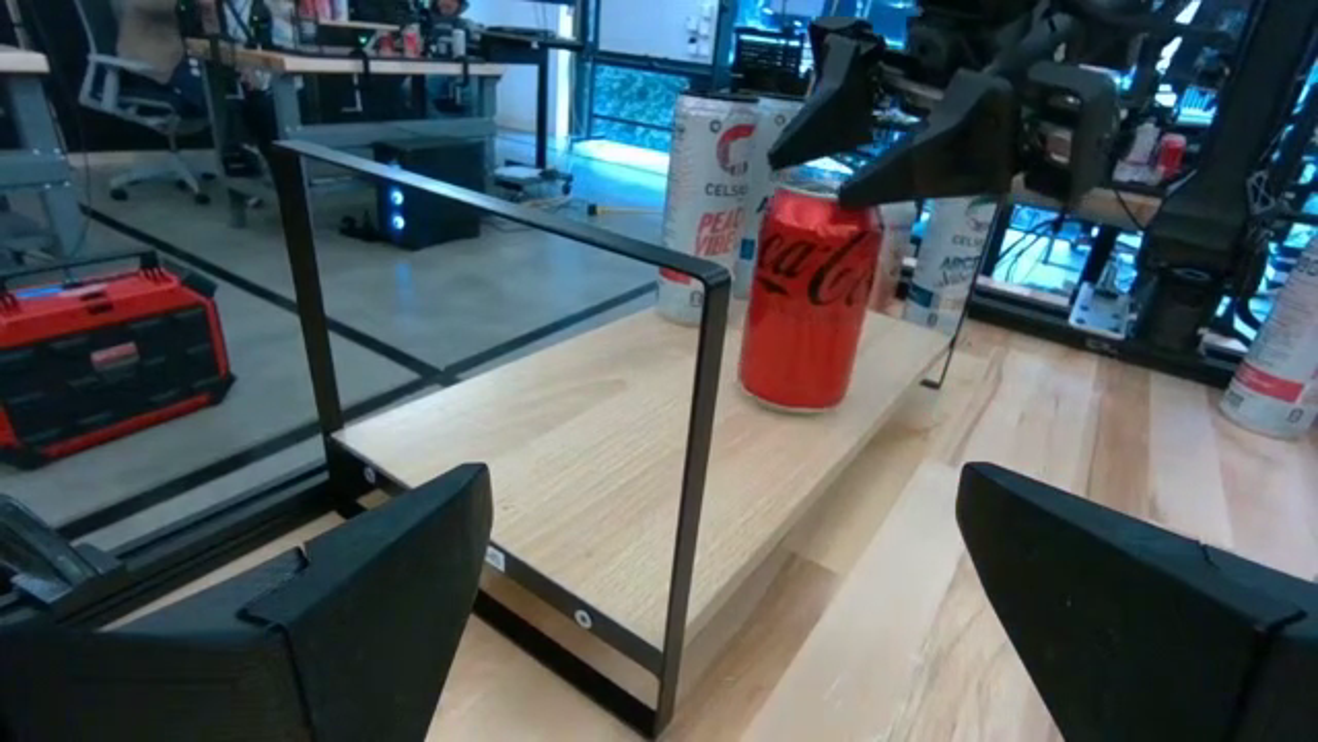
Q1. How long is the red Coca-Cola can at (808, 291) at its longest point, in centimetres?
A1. It's 12.1 cm long.

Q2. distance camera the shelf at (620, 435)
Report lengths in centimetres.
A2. About 36.0 cm from the camera.

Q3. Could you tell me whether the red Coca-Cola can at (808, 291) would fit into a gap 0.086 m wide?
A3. yes

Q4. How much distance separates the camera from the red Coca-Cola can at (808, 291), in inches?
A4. 14.1 in from the camera.

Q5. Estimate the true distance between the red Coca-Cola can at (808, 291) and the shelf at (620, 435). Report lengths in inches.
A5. 5.0 in or so.

